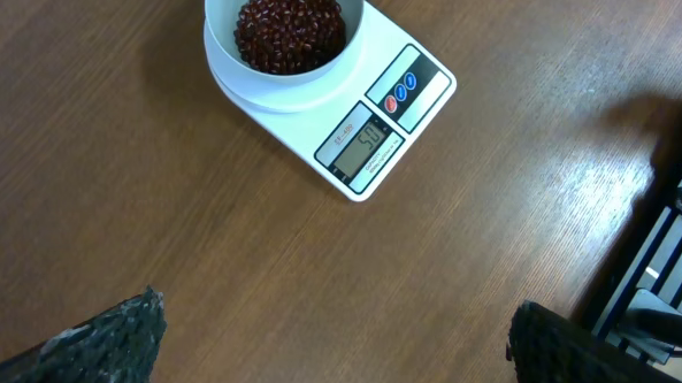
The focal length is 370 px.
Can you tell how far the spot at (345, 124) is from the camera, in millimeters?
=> The depth is 336 millimeters.
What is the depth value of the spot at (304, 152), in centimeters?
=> The camera is 33.2 centimeters from the spot at (304, 152).
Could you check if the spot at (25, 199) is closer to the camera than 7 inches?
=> No
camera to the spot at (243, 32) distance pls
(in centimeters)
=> Close to 31.8 centimeters.
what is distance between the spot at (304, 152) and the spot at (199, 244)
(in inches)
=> About 5.0 inches apart.
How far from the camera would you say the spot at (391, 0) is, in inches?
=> Depth: 14.8 inches.
